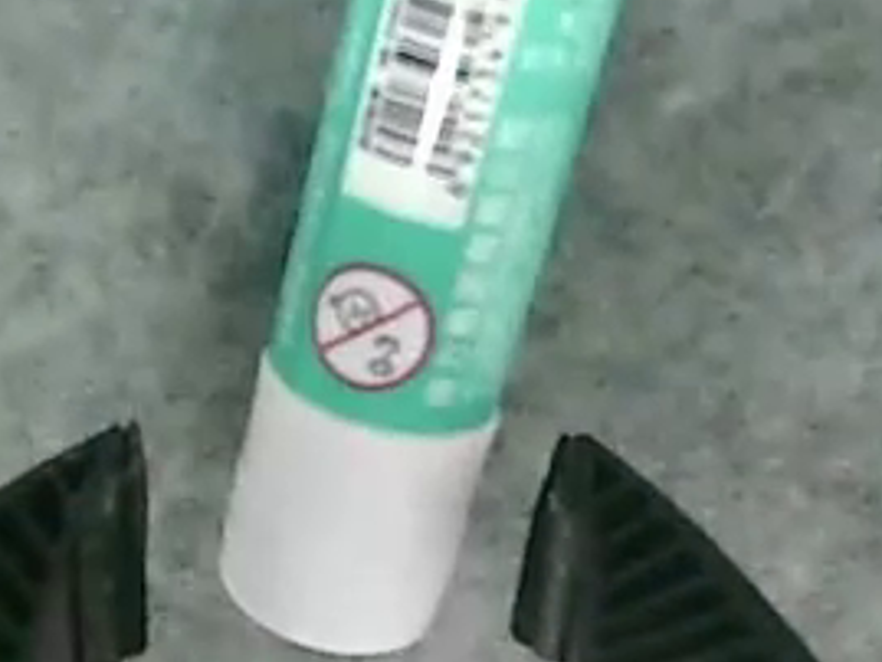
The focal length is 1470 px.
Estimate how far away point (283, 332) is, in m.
0.126
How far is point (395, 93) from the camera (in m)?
0.114
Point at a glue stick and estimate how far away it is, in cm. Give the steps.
Pixel: (473, 90)
Edge pixels: (329, 87), (572, 156)
Size in the image = √((572 − 329)² + (156 − 87)²) = 253 px
True size ≈ 2.0 cm
Distance from the camera = focal length × true size ÷ size in the image = 1470 × 2.0 ÷ 253 = 11.6 cm
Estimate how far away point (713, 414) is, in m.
0.140
